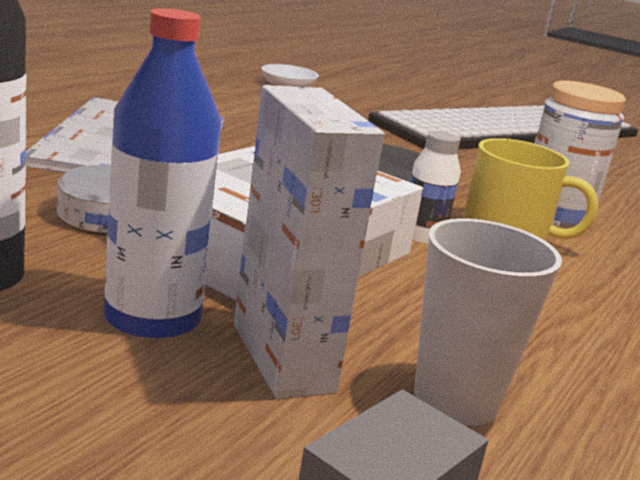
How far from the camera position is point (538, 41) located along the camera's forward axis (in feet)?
6.924

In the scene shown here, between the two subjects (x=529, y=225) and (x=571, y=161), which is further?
(x=571, y=161)

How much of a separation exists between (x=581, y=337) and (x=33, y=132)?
610mm

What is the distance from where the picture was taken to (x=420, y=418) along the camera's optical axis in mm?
414

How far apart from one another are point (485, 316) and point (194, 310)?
204 millimetres

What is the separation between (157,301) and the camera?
1.815 feet

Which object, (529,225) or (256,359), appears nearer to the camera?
(256,359)

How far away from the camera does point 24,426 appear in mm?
461

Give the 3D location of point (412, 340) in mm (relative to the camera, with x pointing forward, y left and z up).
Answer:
(613, -68, -74)

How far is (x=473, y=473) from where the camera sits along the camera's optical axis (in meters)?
0.407

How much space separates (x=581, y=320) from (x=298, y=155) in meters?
0.329

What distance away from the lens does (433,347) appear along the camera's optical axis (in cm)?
51.1

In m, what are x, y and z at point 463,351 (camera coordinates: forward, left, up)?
(0.498, -0.085, -0.066)

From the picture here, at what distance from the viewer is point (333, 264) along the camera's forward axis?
49.2cm

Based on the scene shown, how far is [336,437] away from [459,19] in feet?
6.700

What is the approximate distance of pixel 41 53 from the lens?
1.244 meters

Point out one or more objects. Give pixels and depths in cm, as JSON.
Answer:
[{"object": "box", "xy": [304, 236], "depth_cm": 47.6}, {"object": "mug", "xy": [524, 188], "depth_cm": 76.2}]

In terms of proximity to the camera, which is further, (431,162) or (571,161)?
(571,161)
